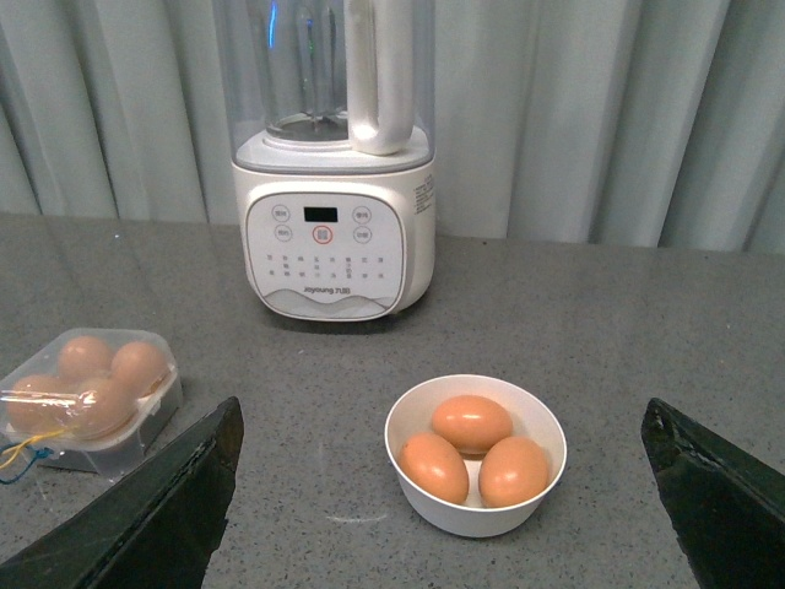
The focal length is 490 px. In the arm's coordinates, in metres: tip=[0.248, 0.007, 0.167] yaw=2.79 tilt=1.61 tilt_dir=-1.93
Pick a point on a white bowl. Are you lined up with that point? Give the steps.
White bowl: at (472, 520)
Going straight down, the gripper lands: below the picture
Error right in the picture ~ 0.036 m
Error up in the picture ~ 0.117 m
Picture right, in the arm's axes = (cos(yaw), sin(yaw)) = (cos(2.79), sin(2.79)) = (-0.939, 0.344)
Picture up, in the arm's axes = (-sin(yaw), cos(yaw)) = (-0.344, -0.939)
Move = error right * picture right + error up * picture up = 0.036 * (-0.939, 0.344) + 0.117 * (-0.344, -0.939) = (-0.074, -0.097) m
Target = tip + move = (0.248, 0.007) + (-0.074, -0.097) = (0.174, -0.090) m
Distance to move = sqrt((-0.074)**2 + (-0.097)**2) = 0.122 m
Lined up (within 0.02 m)? 0.122 >= 0.02, so no
